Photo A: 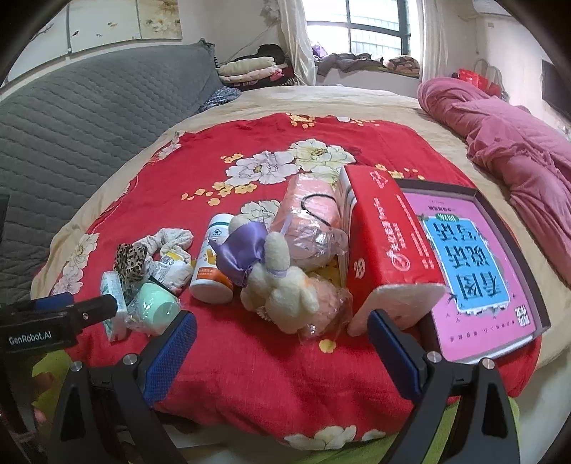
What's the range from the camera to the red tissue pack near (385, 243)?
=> 0.162 m.
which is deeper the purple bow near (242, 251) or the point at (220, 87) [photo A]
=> The point at (220, 87).
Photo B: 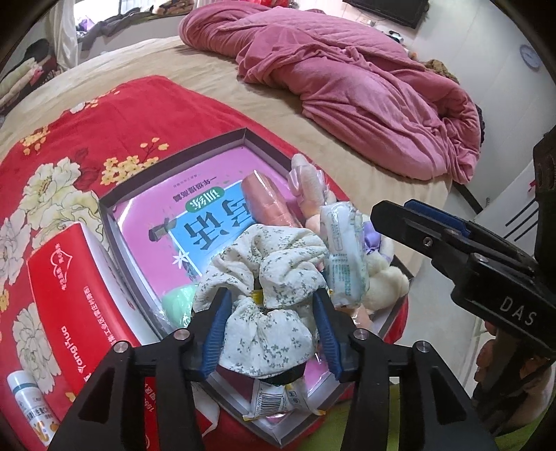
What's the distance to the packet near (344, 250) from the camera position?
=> 0.138 m.
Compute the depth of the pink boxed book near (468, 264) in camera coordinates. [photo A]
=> 0.222 m.
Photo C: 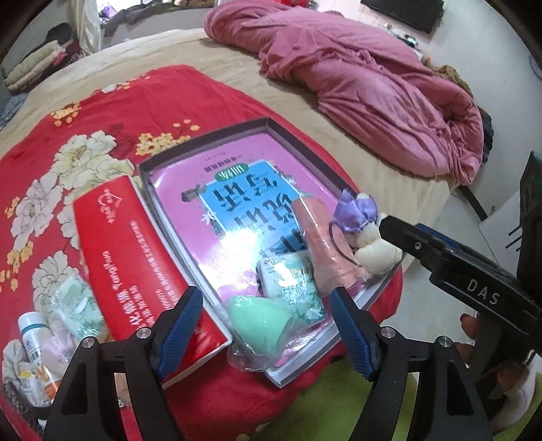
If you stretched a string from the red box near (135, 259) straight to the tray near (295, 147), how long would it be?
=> 0.272 m.
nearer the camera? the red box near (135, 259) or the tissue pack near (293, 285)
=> The red box.
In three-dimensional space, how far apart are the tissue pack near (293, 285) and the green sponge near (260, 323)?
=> 0.062 m.
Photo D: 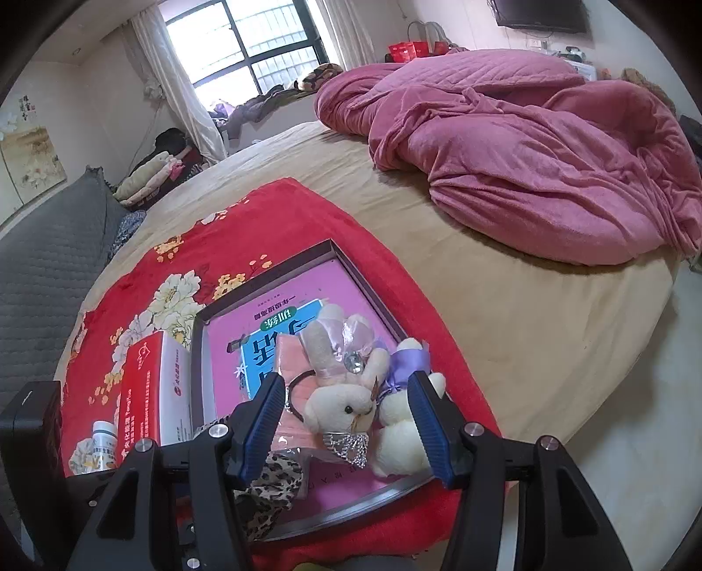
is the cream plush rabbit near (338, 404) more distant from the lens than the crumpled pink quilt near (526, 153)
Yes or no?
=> No.
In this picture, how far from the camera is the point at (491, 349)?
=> 0.227 m.
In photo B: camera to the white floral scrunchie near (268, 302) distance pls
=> 0.110 m.
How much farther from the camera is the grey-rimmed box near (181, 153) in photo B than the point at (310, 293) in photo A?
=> 0.090 m.
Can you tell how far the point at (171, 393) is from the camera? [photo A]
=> 0.164 m.
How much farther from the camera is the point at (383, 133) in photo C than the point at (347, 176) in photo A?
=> 0.129 m.
